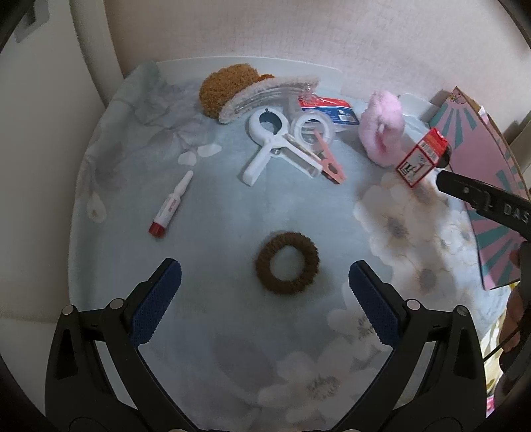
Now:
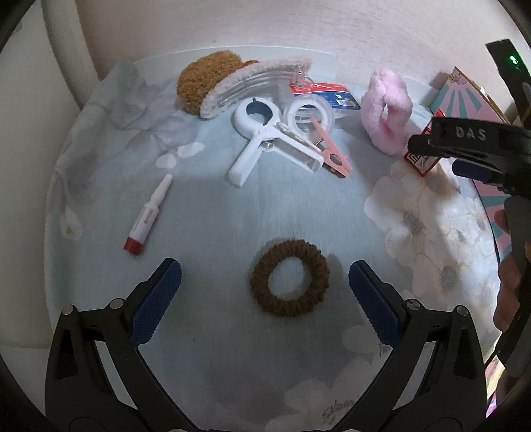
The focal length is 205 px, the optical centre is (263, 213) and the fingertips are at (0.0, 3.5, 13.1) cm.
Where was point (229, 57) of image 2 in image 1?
[247, 71]
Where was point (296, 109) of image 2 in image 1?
[303, 122]
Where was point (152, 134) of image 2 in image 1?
[175, 133]
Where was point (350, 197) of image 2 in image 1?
[342, 201]
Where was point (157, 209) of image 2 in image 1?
[179, 200]
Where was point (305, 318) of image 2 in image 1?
[297, 296]
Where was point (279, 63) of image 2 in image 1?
[291, 81]
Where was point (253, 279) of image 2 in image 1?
[257, 261]
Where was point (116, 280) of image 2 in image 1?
[139, 260]
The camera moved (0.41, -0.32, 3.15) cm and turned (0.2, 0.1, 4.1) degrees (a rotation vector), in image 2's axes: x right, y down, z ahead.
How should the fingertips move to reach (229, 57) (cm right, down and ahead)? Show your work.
In image 1: (247, 71)
Lens distortion: too large to triangulate
Depth by eye ≈ 15.9 cm
Right of the camera ≈ -3.5 cm
Down from the camera ≈ -15.6 cm
Offset = (right, down, depth) − fingertips = (-3.5, -15.6, 15.9) − (0.0, 3.5, 13.1) = (-3.5, -19.1, 2.8) cm
Between the fingers? no
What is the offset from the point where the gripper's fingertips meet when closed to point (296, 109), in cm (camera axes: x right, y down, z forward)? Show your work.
In image 1: (303, 122)
Lens distortion: too large to triangulate
Depth by eye ≈ 17.1 cm
Right of the camera ≈ 3.1 cm
Down from the camera ≈ -9.7 cm
Offset = (right, down, depth) − fingertips = (3.1, -9.7, 17.1) − (0.0, 3.5, 13.1) = (3.1, -13.2, 4.0) cm
Between the fingers? no
